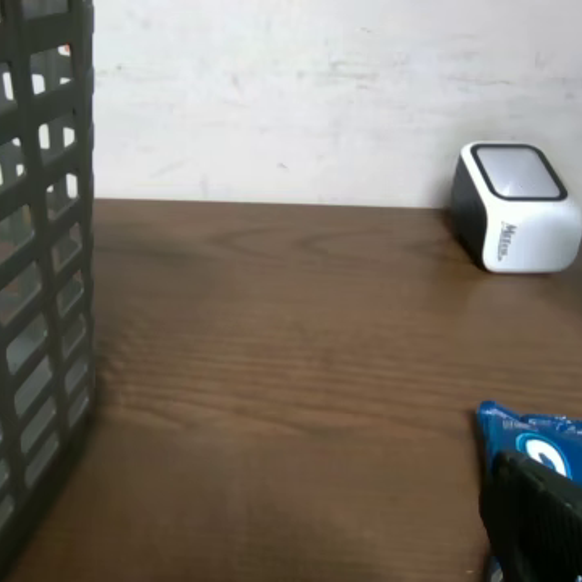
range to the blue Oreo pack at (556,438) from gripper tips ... 26.4 cm
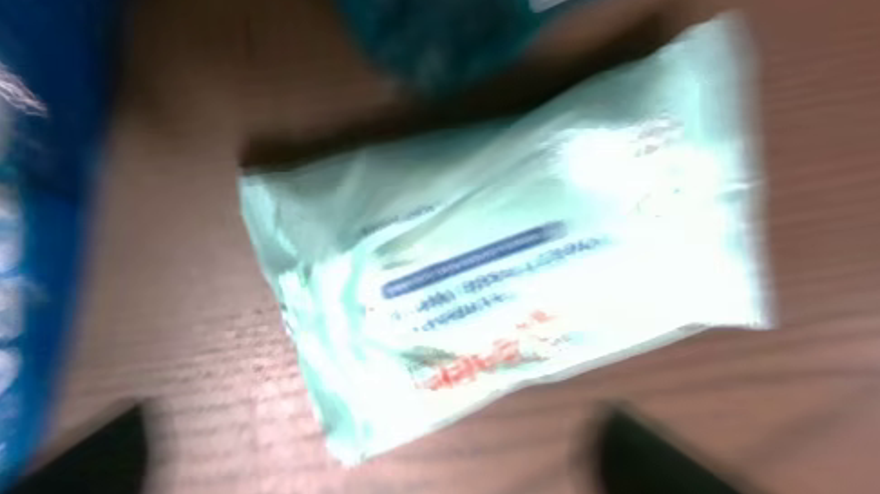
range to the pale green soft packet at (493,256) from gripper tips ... 6.8 cm
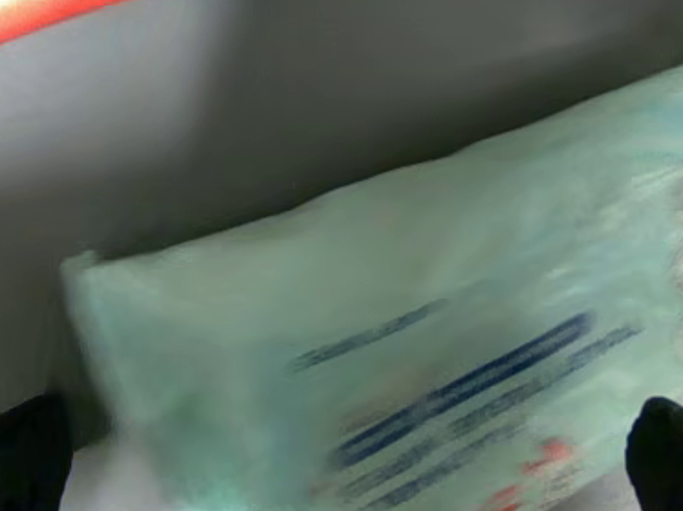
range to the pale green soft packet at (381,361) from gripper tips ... 1.4 cm
